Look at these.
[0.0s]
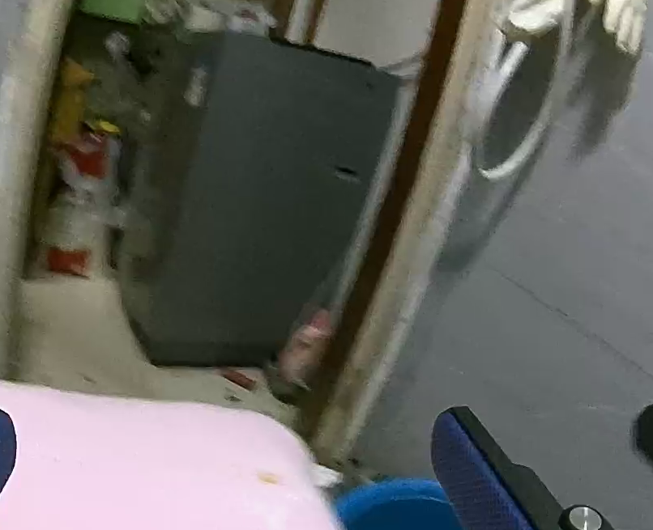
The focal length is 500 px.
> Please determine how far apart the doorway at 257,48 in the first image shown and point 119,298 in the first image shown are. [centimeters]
89.8
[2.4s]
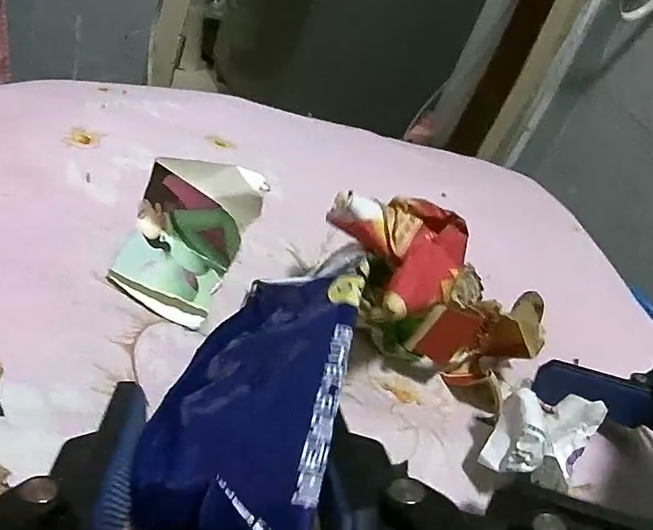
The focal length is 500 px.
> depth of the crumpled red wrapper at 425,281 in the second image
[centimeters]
14.7
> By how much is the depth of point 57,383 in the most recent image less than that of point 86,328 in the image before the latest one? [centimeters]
114.7
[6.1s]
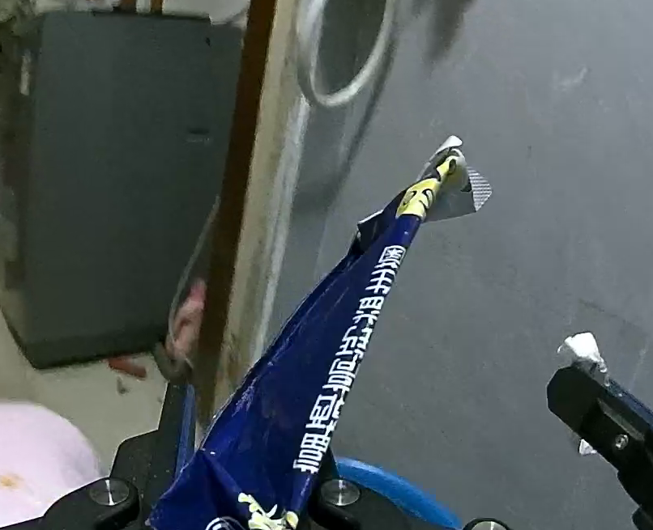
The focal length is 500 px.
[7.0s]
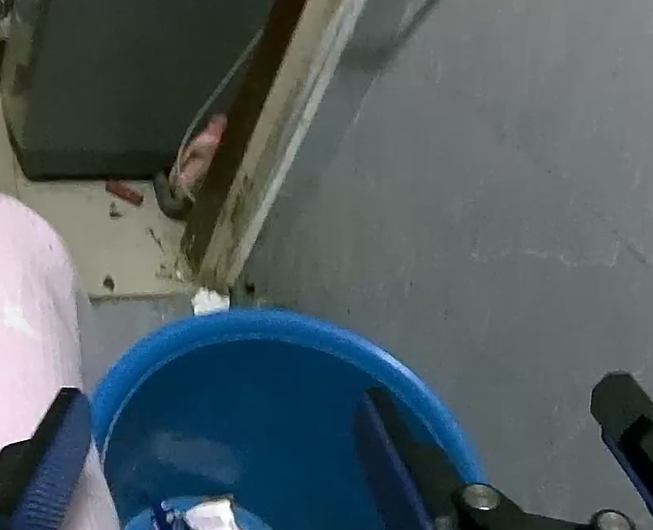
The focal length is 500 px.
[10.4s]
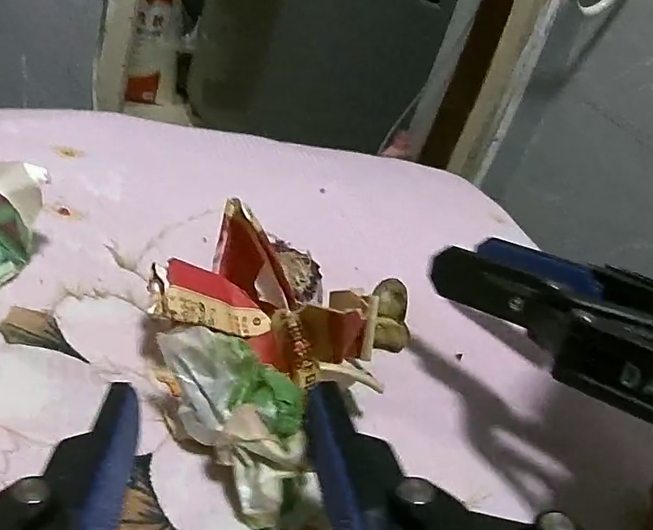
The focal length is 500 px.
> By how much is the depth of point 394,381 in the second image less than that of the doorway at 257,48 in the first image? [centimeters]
82.6
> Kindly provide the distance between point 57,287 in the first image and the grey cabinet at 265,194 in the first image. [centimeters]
76.4
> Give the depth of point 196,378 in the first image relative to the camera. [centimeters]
123.3
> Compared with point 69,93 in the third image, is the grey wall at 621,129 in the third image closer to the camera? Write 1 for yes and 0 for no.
1
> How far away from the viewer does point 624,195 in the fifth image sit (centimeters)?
79.5
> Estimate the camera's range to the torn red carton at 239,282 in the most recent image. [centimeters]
15.9
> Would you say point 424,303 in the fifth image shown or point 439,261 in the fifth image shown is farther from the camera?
point 424,303 in the fifth image shown
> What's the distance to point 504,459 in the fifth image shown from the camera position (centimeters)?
16.0
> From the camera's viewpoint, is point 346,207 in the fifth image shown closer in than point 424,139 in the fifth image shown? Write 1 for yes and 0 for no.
1
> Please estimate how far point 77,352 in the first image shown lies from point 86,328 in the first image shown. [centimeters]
12.7
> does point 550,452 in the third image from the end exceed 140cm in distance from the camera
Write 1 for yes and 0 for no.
0
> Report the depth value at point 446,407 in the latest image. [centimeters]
17.3
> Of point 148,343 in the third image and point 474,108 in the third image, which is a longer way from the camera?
point 148,343 in the third image
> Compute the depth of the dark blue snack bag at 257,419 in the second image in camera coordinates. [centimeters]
8.9
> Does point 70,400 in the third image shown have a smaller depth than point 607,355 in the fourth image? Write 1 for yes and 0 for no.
0
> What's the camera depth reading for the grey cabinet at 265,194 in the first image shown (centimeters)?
114.4
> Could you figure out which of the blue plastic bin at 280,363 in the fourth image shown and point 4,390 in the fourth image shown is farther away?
blue plastic bin at 280,363 in the fourth image shown
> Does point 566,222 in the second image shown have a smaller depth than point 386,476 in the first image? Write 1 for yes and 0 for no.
1
